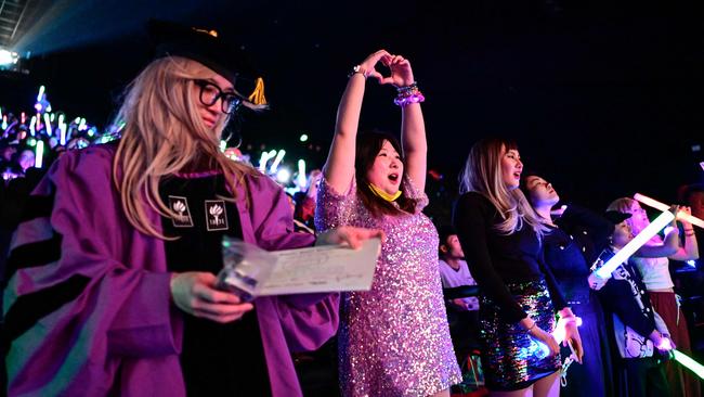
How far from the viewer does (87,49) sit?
1295 centimetres

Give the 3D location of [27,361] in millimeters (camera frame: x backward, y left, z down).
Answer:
(-1036, 715, 359)

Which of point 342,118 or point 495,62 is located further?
point 495,62

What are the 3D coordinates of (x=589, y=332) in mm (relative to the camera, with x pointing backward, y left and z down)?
(-3697, -1869, 1051)

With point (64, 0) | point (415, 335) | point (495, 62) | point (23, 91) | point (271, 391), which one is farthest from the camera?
point (23, 91)

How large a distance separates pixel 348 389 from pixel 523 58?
6.98 m

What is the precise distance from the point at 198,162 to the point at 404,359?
1228 mm

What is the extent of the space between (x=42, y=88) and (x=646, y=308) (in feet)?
46.8

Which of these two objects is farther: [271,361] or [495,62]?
[495,62]

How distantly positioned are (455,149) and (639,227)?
6283 mm

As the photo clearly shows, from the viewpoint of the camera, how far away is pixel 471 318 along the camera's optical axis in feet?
16.0

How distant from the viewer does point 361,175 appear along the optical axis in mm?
2418

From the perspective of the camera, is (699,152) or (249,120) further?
(249,120)

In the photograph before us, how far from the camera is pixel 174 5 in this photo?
8.69 m

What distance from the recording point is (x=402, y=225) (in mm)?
2240

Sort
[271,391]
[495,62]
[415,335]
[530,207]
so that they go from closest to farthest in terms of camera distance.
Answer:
[271,391] < [415,335] < [530,207] < [495,62]

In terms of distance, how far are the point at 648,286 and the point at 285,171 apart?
9.90m

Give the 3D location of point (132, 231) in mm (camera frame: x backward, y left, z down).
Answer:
(-1258, 586, 88)

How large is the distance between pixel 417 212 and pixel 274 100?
33.8 feet

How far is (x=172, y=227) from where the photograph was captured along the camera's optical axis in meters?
1.30

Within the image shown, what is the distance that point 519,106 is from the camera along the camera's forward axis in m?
8.82

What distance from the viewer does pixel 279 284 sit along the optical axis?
903 mm

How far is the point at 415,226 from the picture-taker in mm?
2281
